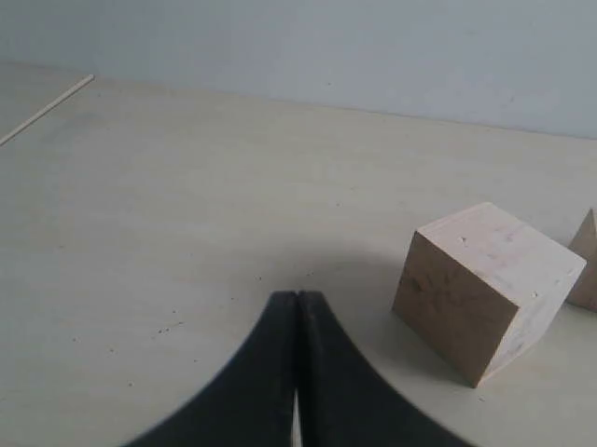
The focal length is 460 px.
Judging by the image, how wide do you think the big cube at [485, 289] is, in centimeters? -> approx. 11.1 cm
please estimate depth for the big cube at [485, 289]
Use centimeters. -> approx. 26.3 cm
